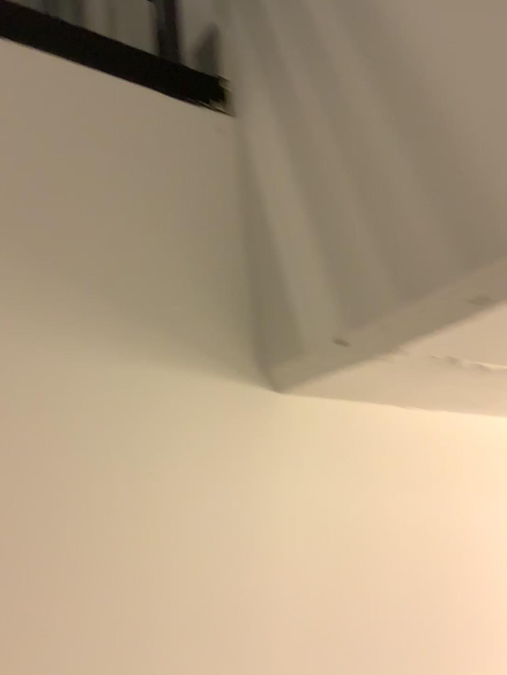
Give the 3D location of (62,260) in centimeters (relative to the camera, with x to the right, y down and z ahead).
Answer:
(-18, -7, 70)

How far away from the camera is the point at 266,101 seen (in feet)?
2.71

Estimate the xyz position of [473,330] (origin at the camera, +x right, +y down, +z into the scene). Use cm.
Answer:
(19, -1, 65)

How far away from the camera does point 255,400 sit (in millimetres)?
785

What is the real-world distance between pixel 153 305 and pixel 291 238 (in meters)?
0.16

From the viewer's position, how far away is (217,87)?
91cm

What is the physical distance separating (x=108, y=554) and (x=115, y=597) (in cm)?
4

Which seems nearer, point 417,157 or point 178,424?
point 417,157

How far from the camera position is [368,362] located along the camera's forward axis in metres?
0.72

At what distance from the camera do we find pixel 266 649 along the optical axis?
27.6 inches

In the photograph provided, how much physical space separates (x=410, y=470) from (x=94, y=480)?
16.7 inches

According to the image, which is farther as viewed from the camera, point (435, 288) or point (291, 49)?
point (291, 49)

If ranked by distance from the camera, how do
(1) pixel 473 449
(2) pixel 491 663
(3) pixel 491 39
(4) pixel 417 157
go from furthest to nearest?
1. (1) pixel 473 449
2. (2) pixel 491 663
3. (4) pixel 417 157
4. (3) pixel 491 39

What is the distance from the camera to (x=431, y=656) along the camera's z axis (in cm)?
82

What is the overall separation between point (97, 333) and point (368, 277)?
0.83 ft

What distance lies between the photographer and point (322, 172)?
74 centimetres

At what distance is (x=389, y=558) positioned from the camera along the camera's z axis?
0.83 metres

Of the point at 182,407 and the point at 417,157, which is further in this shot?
the point at 182,407

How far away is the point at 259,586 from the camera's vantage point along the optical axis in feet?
2.35

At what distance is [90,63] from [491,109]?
474mm

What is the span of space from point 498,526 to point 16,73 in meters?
0.77

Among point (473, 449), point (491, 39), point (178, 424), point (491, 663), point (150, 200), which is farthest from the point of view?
point (473, 449)

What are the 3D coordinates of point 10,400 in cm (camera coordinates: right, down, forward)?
(-21, 5, 63)
